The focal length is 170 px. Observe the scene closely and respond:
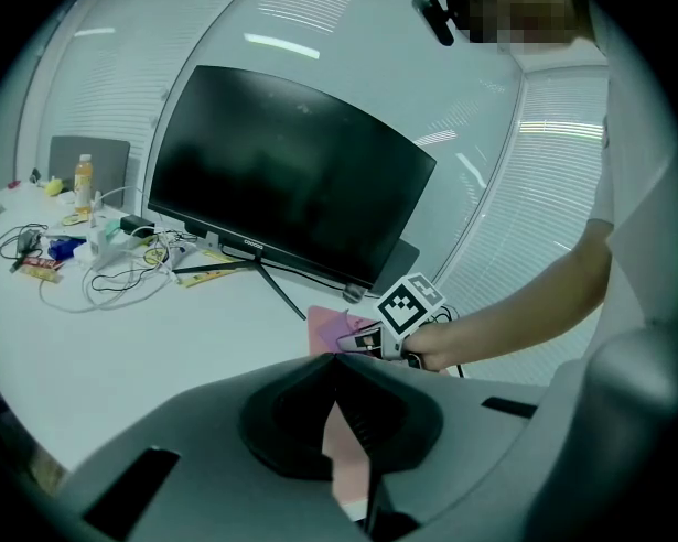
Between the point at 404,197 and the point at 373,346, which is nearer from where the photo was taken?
the point at 373,346

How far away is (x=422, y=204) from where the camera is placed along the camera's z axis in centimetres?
58.8

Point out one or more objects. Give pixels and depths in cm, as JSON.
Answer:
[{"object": "dark monitor", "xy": [292, 179], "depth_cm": 30.4}]

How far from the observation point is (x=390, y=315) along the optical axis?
224 millimetres

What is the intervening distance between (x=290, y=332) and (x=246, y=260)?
24.9 cm

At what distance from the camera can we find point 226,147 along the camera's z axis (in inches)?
9.95

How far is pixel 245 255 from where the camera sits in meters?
0.46

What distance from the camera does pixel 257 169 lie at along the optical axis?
0.28m

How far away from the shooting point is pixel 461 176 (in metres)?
0.56

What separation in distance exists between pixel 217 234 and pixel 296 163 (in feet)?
0.75

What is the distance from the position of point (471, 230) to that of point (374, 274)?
616mm

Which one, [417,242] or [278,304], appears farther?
[417,242]

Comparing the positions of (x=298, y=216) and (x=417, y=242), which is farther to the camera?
(x=417, y=242)

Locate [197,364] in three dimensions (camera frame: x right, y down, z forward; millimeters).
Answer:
(-205, 136, 178)

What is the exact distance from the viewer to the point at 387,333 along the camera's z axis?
0.740 ft

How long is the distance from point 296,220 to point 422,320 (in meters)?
0.30

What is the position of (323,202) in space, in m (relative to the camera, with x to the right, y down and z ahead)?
(-0.032, -0.145, 0.334)

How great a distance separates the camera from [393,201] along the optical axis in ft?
1.16
